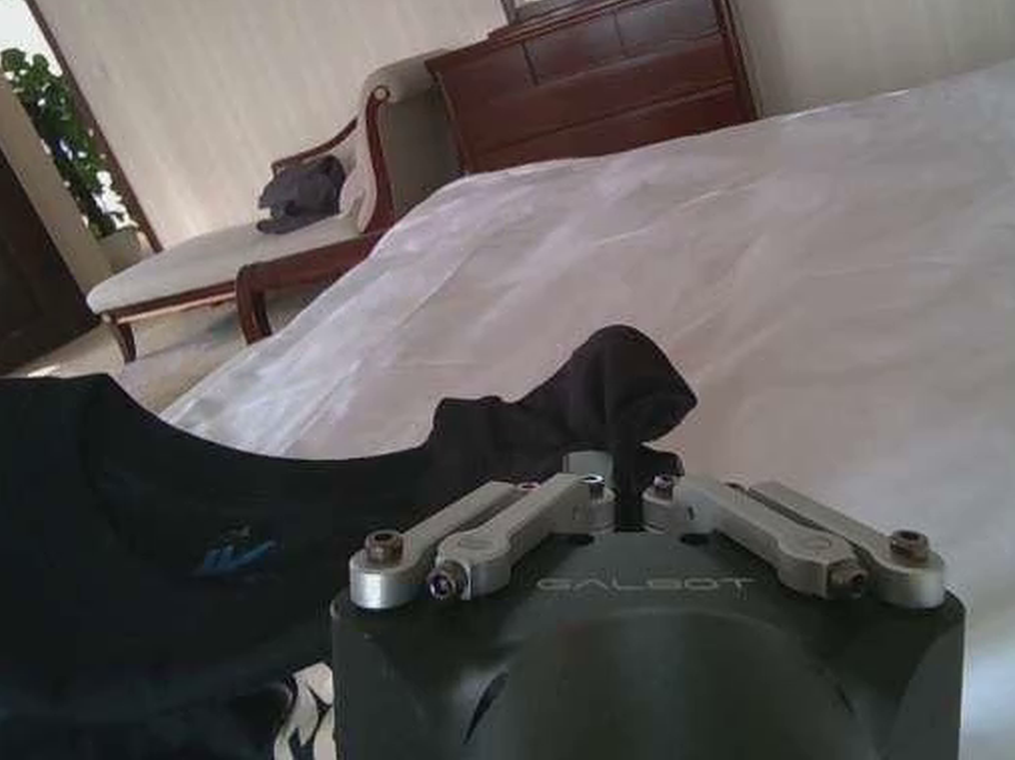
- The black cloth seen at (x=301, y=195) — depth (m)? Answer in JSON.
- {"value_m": 3.32}
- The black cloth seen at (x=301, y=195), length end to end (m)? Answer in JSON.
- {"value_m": 0.38}
